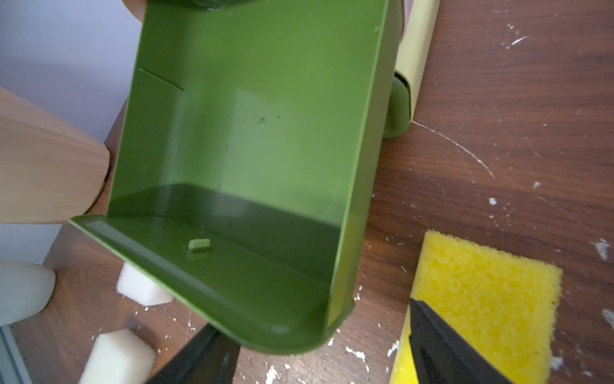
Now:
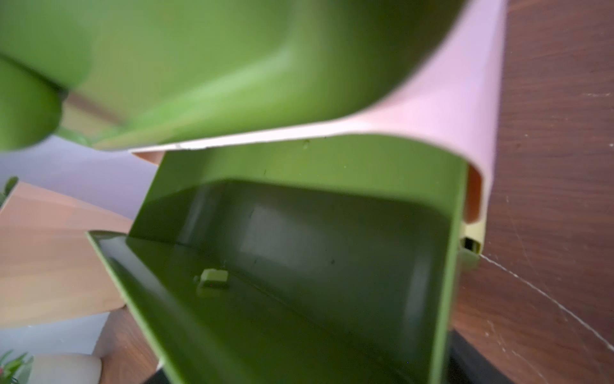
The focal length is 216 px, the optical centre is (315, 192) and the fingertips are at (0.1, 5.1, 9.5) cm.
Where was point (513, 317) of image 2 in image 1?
[428, 156]
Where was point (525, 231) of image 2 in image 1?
[443, 102]
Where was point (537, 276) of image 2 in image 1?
[446, 129]
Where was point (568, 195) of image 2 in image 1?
[471, 78]
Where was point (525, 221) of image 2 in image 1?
[444, 96]
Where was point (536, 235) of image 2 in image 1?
[449, 104]
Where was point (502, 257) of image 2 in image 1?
[427, 120]
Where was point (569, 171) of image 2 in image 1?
[475, 63]
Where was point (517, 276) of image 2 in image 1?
[434, 131]
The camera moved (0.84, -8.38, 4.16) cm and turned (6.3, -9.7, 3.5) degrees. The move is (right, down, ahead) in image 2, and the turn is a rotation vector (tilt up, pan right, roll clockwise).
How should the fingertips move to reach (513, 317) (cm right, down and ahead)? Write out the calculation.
Same point in image 1: (428, 156)
Lens distortion: small
Corrected for the turn = (428, 156) rotated by (-6.3, 9.7, -3.5) degrees = (475, 169)
Shift in y = 169 − 317 = -148 px
Pixels from centre = 169 − 192 = -23 px
Depth = (focal length × move down − pixels from centre × move ahead) / shift = (216 × (-8.38) − (-23) × 4.16) / (-148) = (-1810.08 − (-95.68)) / (-148) = -1714.4 / (-148) = 11.6 cm
Right of the camera ≈ 10.7 cm
Down from the camera ≈ 6.3 cm
From the fingertips = (right, down, depth) − fingertips = (10.7, 6.3, 11.6) − (0.1, 5.1, 9.5) = (10.6, 1.2, 2.1) cm
Would closing now pinch that exact spot? no
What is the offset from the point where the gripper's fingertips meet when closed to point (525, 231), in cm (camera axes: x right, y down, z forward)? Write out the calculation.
Same point in image 1: (443, 102)
Lens distortion: small, but non-square pixels can throw off triangulation
Estimated depth ≈ 13.4 cm
Right of the camera = (x − centre x) × depth / focal length = (525 − 315) × 13.4 / 216 = 13.0 cm
Down from the camera = (y − centre y) × depth / focal length = (231 − 192) × 13.4 / 216 = 2.4 cm
From the fingertips = (right, down, depth) − fingertips = (13.0, 2.4, 13.4) − (0.1, 5.1, 9.5) = (12.9, -2.7, 3.9) cm
Would closing now pinch that exact spot? no
